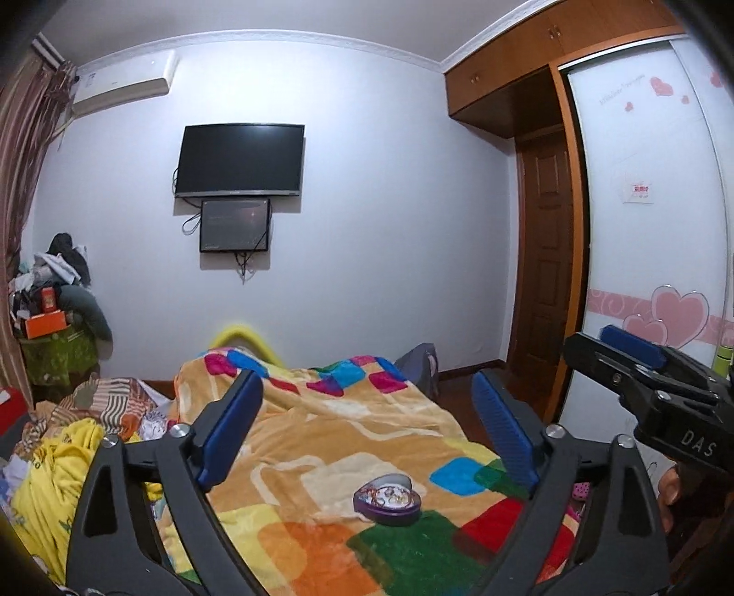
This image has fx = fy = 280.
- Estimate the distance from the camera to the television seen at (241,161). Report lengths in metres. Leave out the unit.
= 1.29
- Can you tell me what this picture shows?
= A bedroom with a bed under a bright multicoloured blanket, screens mounted on the wall, piles of fabric on the left and black gripper arms in the foreground.
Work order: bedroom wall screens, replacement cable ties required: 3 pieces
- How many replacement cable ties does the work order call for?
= 3 pieces
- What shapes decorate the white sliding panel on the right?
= Pink hearts
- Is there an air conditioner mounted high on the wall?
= Yes, there is a white air conditioner near the ceiling on the left.
